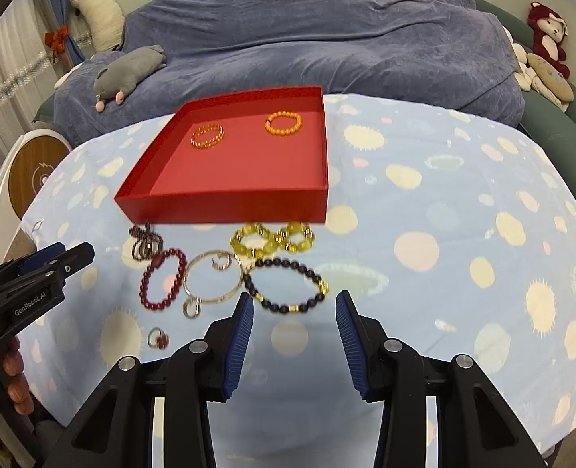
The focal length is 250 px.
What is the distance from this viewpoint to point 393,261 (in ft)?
0.698

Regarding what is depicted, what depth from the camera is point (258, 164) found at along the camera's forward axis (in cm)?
31.1

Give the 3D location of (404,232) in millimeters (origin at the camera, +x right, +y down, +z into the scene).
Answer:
(117, -2, 230)

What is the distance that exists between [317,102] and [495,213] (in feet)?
1.028

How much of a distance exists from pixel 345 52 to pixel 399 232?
0.875m

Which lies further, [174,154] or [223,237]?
[174,154]

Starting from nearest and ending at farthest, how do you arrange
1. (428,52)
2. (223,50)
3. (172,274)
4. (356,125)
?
(172,274), (356,125), (428,52), (223,50)

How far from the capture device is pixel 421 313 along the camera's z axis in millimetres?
181

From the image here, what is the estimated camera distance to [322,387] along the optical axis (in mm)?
159

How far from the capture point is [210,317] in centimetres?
20.1

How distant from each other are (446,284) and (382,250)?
0.072 meters

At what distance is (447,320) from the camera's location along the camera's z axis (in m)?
0.173

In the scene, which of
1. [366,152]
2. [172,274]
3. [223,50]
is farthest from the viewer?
[223,50]

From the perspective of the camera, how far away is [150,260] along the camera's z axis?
242 millimetres

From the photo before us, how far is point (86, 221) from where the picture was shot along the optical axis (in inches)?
11.67

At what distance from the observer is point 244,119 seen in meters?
0.388

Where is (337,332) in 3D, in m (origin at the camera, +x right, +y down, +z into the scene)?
(0.039, 0.078, 0.183)

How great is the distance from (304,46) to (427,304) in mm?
1032

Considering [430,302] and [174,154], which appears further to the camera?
[174,154]

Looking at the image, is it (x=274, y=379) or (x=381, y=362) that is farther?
(x=274, y=379)

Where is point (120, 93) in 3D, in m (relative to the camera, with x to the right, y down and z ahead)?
(-0.732, -0.614, 0.763)

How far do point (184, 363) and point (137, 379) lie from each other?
1.8 cm

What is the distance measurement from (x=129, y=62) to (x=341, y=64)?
945 millimetres
